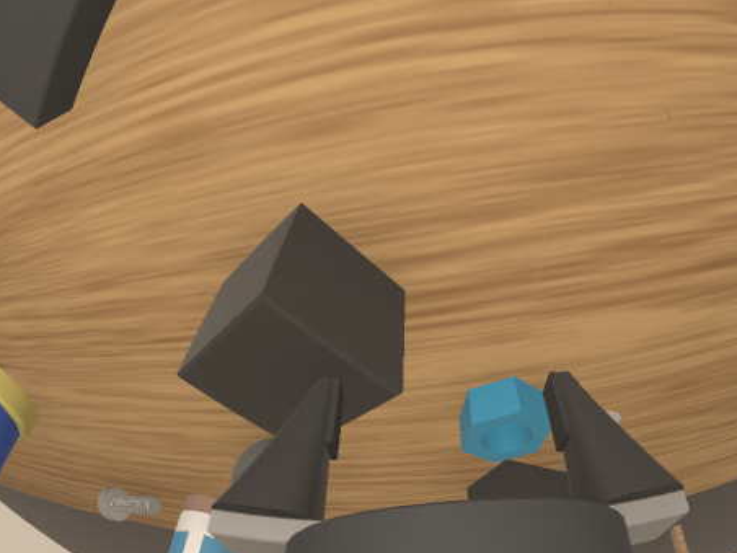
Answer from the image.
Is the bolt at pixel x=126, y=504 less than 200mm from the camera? No
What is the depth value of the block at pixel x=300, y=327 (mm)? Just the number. 115
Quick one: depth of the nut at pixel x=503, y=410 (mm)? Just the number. 183
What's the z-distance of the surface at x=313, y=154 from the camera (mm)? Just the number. 139
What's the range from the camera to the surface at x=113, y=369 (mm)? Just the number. 220
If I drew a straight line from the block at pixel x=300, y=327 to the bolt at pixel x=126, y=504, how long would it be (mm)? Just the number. 322
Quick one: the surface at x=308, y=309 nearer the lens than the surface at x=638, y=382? Yes
